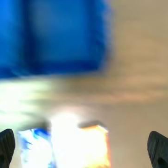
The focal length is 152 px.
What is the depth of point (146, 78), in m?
0.26
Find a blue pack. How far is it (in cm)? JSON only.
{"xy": [35, 145], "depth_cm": 23.3}
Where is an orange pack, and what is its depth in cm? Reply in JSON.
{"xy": [92, 144], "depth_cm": 24.6}
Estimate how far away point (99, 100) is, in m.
0.25
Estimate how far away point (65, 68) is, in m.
0.24
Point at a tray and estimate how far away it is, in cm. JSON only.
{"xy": [25, 42], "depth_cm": 23.0}
